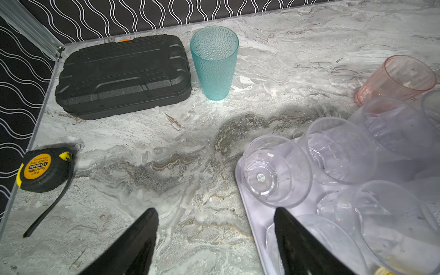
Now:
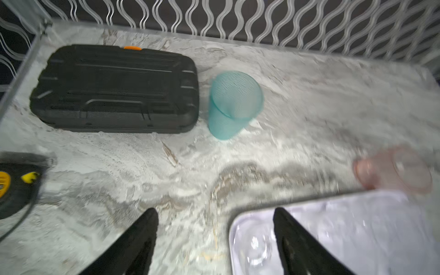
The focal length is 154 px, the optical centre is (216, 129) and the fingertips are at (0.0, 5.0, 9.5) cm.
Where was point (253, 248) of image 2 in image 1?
[260, 181]
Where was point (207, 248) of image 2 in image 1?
[217, 189]
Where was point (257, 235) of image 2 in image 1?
[263, 171]
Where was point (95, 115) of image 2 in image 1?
[105, 95]
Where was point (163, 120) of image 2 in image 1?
[159, 87]
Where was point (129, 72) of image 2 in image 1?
[126, 57]
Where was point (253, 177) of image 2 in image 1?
[252, 125]
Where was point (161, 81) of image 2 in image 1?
[152, 57]
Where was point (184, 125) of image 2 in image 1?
[179, 91]
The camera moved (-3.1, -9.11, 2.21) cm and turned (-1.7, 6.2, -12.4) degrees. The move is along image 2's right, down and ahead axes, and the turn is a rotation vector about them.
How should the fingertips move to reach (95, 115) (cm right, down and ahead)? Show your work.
In image 1: (105, 95)
Lens distortion: small
With the camera's turn undone = (105, 95) rotated by (1.7, -6.2, 12.4) degrees = (88, 60)
Shift in y = 60 − 115 = -55 px
Pixels from centre = 60 − 129 = -69 px
Depth = (focal length × move down − pixels from centre × move ahead) ÷ shift = (154 × (-9.11) − (-69) × 2.21) ÷ (-55) = (-1402.94 − (-152.49)) ÷ (-55) = -1250.45 ÷ (-55) = 22.7 cm
Right of the camera ≈ -17.8 cm
Down from the camera ≈ -1.9 cm
From the fingertips = (right, down, depth) − fingertips = (-17.8, -1.9, 22.7) − (0.0, 5.0, 9.5) = (-17.8, -6.9, 13.2) cm
Would closing now pinch that exact spot? no
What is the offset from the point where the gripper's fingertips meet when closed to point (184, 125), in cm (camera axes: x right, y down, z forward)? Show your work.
In image 1: (179, 91)
Lens distortion: small
With the camera's turn undone = (179, 91) rotated by (1.7, -6.2, 12.4) degrees = (171, 76)
Shift in y = 76 − 125 = -49 px
Pixels from centre = 76 − 129 = -53 px
Depth = (focal length × move down − pixels from centre × move ahead) ÷ shift = (154 × (-9.11) − (-53) × 2.21) ÷ (-49) = (-1402.94 − (-117.13)) ÷ (-49) = -1285.81 ÷ (-49) = 26.2 cm
Right of the camera = (x − centre x) × depth ÷ focal length = (184 − 216) × 26.2 ÷ 154 = -5.4 cm
Down from the camera = (y − centre y) × depth ÷ focal length = (125 − 129) × 26.2 ÷ 154 = -0.7 cm
From the fingertips = (right, down, depth) − fingertips = (-5.4, -0.7, 26.2) − (0.0, 5.0, 9.5) = (-5.4, -5.7, 16.7) cm
Would closing now pinch that exact spot? no
